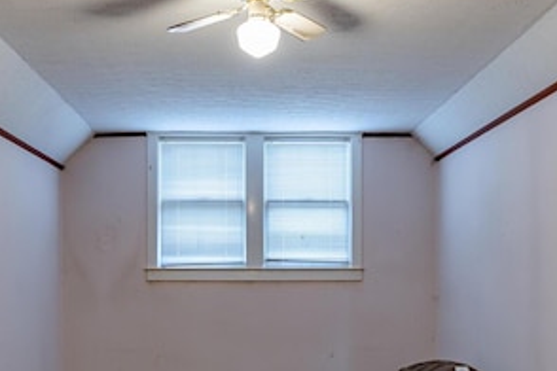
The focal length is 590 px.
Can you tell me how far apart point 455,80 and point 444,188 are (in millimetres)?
1421

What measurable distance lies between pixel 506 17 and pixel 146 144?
324 centimetres

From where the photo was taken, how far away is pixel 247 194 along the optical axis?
5332 millimetres

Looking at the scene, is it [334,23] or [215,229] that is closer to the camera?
[334,23]

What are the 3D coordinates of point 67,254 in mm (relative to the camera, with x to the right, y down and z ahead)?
(-1915, 632, 5144)

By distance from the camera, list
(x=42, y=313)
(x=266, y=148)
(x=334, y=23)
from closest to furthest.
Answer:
(x=334, y=23) → (x=42, y=313) → (x=266, y=148)

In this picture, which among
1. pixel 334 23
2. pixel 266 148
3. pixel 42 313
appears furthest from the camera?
pixel 266 148

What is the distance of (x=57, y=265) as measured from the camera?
505 cm

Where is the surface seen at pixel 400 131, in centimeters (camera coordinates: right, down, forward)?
(109, -46, 547)

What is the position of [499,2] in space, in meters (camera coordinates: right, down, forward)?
(1.02, -0.83, 2.94)

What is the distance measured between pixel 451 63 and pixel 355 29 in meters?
0.87

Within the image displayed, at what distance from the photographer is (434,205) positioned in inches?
215

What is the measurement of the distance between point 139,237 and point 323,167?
180 cm

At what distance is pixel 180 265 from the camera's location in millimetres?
5249

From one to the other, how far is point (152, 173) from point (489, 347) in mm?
3148

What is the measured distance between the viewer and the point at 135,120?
4.90m

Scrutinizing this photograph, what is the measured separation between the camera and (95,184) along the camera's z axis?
526 centimetres

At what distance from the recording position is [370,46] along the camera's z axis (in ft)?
11.3

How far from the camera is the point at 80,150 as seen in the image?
5.28m

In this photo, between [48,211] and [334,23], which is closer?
[334,23]

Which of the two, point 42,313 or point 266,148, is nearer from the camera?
point 42,313

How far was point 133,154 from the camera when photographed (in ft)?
17.4

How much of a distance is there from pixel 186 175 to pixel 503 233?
2.74 meters
